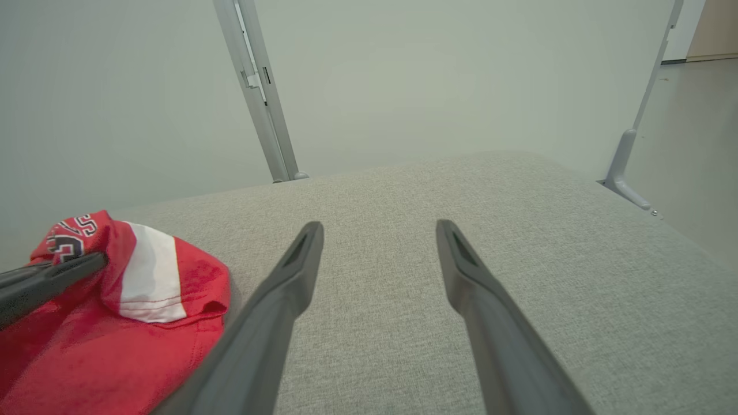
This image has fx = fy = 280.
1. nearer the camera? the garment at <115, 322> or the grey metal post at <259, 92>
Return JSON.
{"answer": "garment"}
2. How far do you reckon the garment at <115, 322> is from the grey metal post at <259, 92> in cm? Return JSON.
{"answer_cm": 57.1}
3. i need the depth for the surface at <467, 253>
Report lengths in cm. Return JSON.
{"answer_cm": 9.2}
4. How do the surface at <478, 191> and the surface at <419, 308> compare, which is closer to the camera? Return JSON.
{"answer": "surface at <419, 308>"}
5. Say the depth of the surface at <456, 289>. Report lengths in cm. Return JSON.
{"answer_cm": 8.5}
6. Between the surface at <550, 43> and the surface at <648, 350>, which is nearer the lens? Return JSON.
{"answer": "surface at <648, 350>"}
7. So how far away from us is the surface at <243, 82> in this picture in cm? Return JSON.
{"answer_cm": 62.2}
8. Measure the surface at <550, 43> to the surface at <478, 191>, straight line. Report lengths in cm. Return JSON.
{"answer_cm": 55.0}
